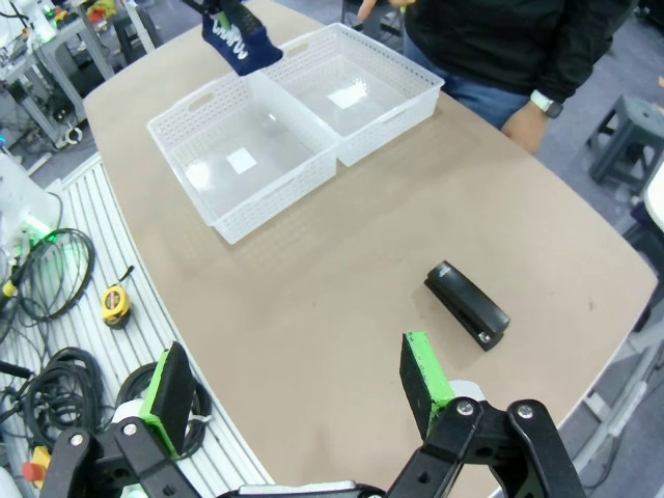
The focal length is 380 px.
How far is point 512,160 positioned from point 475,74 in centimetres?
20.5

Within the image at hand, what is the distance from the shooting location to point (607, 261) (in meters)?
0.45

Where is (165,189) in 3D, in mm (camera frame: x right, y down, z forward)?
(-286, -115, 591)

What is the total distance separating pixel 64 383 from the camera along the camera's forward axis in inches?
22.86

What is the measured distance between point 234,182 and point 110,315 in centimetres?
34.5

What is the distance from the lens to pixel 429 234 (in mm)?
501

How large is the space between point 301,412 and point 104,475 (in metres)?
0.35

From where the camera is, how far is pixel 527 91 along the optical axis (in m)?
0.61

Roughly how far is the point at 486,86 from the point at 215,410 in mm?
762

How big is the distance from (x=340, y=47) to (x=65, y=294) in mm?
799

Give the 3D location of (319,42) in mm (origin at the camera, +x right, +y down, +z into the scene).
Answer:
(-27, -425, 660)

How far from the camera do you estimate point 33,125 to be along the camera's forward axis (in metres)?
2.26

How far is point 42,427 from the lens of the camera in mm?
530

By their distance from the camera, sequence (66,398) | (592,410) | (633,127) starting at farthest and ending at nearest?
(633,127), (592,410), (66,398)

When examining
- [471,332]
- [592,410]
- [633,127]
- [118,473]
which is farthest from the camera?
[633,127]

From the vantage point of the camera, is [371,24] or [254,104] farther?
[371,24]

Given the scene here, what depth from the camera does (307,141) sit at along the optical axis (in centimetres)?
58.0

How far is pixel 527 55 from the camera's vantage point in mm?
526

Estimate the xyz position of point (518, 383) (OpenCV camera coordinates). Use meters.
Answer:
(0.224, 0.153, 0.398)

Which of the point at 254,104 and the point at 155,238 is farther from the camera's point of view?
the point at 254,104

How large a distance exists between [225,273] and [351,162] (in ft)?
0.82

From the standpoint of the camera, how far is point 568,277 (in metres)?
0.45

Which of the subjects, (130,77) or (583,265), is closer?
(583,265)
